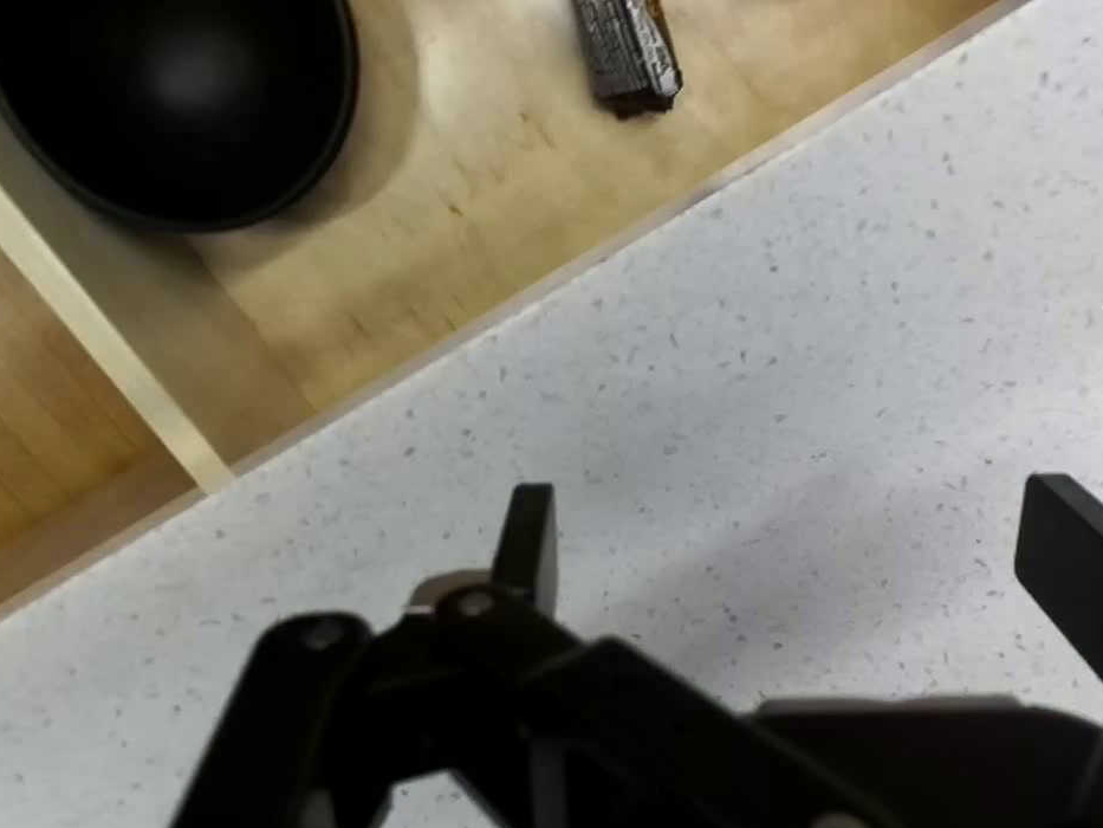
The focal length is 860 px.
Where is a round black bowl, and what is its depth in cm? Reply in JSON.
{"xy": [174, 98], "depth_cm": 33.2}
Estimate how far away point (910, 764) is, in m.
0.086
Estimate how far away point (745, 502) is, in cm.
24.6
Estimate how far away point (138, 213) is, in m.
0.301
